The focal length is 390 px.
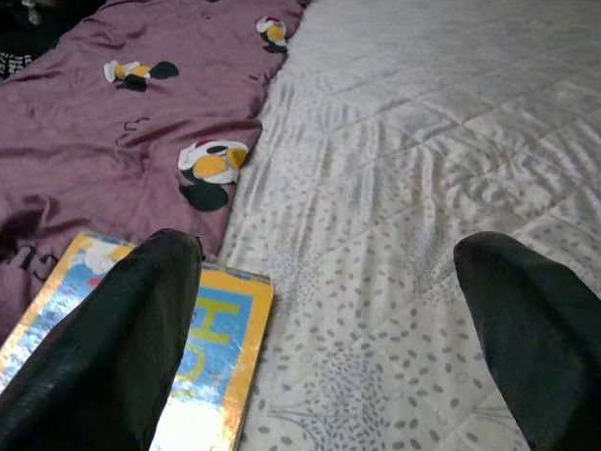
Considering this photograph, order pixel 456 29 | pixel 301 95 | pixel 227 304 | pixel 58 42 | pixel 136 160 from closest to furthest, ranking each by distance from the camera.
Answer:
pixel 227 304
pixel 136 160
pixel 301 95
pixel 58 42
pixel 456 29

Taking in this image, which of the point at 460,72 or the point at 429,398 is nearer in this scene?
the point at 429,398

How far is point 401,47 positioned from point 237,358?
2.481 ft

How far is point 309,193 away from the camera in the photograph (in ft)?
1.596

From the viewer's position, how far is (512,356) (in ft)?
0.259

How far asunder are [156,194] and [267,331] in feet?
0.680

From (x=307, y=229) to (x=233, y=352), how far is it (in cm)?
16.7

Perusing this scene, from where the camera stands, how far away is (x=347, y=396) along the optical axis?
31.0 cm

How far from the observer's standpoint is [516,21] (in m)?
0.968

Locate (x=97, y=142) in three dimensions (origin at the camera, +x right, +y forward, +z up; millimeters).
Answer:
(-266, 515, 108)

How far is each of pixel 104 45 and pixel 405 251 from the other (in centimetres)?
70.7

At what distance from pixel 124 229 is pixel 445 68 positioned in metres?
0.662

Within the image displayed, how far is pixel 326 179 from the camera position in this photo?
0.506 m

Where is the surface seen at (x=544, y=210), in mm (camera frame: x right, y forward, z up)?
(289, 469, 18)

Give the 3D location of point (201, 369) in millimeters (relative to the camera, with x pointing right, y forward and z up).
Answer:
(-77, 310, -112)

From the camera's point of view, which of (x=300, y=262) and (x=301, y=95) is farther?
(x=301, y=95)

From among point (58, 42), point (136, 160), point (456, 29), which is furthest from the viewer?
point (456, 29)

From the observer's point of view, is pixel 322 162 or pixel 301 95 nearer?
pixel 322 162

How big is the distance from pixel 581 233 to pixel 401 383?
28.8 cm

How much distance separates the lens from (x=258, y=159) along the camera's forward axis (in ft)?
1.769

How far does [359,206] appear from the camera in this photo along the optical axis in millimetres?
469

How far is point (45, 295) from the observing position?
1.054ft

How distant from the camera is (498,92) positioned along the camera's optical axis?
693 mm
